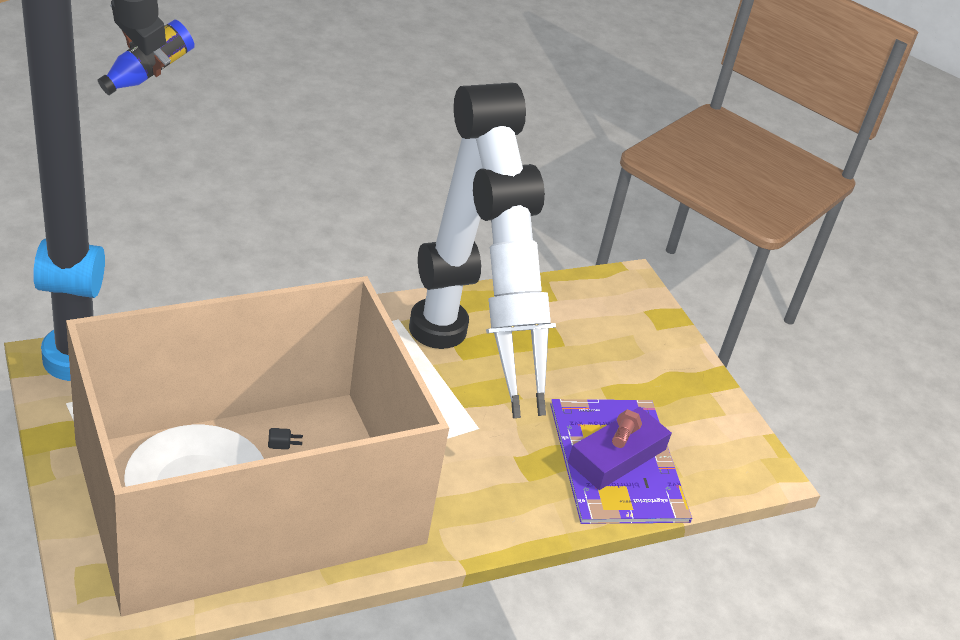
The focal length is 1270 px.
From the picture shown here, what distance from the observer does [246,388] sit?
178.7 cm

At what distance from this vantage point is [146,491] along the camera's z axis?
141.4 centimetres

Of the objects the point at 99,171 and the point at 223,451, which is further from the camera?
the point at 99,171

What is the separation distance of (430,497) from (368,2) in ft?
9.916

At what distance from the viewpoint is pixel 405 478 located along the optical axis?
1585 mm

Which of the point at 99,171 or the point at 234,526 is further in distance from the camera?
the point at 99,171

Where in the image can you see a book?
[629,492]

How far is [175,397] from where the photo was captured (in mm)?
1744

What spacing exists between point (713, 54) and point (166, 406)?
313.5 cm

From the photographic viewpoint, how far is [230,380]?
1765 millimetres

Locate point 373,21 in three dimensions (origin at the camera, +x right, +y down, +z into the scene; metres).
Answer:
(-0.354, -0.993, 4.241)

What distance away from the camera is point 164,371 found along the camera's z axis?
170.5cm

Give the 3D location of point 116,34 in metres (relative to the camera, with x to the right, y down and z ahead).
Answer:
(-1.120, -0.879, 3.927)

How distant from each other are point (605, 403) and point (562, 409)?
0.072 metres

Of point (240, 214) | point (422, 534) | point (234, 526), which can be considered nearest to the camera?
point (234, 526)

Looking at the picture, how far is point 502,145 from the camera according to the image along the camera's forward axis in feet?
5.595

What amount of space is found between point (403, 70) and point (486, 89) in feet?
7.854

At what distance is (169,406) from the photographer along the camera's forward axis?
5.744ft

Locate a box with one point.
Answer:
(616,460)
